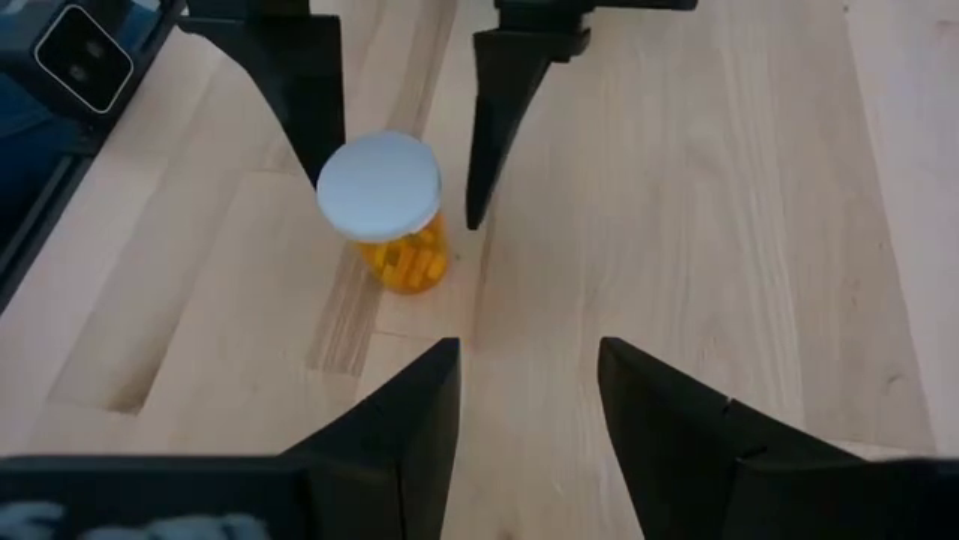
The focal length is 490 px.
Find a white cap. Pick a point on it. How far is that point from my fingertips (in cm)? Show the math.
Where the fingertips would meet: pixel (528, 356), depth: about 10.9 cm
White cap: pixel (378, 185), depth: about 17.5 cm
Forward = object depth - fingertip depth = 17.5 - 10.9 = 6.6 cm
Right of the fingertips: about -4.8 cm
Down from the fingertips: about -5.0 cm
Distance = sqrt(forward^2 + right^2 + down^2) = sqrt(6.6^2 + (-4.8)^2 + (-5.0)^2) = 9.6 cm
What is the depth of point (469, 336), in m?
0.218
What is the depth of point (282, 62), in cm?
16.6
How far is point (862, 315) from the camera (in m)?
0.212
